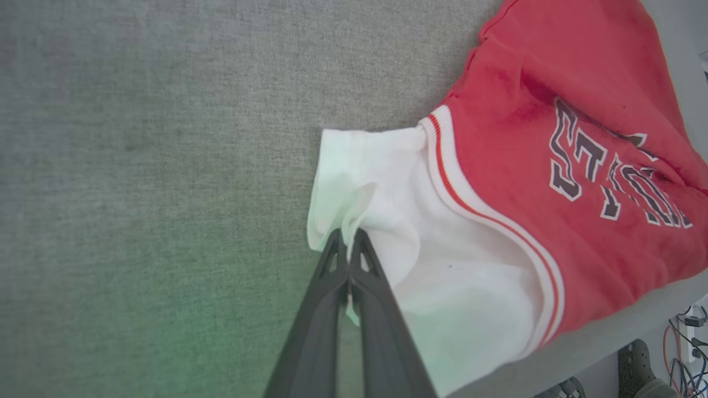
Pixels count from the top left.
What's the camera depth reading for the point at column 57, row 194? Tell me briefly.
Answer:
The depth of the point at column 57, row 194 is 9.6 cm.
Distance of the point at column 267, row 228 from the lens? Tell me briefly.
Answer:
The point at column 267, row 228 has a depth from the camera of 12.0 cm.
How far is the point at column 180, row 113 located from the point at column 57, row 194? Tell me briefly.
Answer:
Straight-line distance, the point at column 180, row 113 to the point at column 57, row 194: 5.3 cm.
